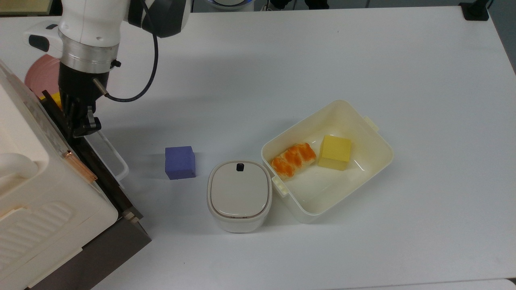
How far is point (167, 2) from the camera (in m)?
0.571
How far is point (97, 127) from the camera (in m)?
0.607
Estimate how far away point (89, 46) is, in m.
0.524
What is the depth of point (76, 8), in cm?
49.0
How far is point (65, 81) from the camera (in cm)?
56.6
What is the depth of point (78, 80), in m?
0.561
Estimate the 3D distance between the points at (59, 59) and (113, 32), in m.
0.093
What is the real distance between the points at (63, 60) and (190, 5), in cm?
21.8
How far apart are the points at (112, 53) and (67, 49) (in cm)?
6.1
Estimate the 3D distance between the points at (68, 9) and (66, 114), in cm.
20.9
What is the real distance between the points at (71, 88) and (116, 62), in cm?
8.1
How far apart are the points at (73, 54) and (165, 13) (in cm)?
15.2
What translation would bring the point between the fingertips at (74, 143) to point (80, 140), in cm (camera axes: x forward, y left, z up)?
-1.3, -1.8, 0.6
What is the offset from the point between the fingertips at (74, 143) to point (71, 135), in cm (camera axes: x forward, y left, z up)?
-2.6, -0.7, 1.5
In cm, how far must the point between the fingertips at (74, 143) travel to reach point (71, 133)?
3.4
